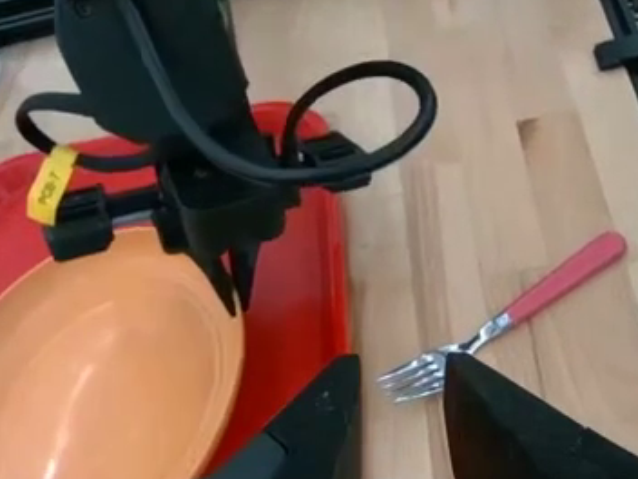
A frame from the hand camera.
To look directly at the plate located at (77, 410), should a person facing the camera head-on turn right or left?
Right
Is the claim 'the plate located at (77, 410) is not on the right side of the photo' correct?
Yes
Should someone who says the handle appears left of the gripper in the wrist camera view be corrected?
Yes
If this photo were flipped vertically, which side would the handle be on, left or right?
Right
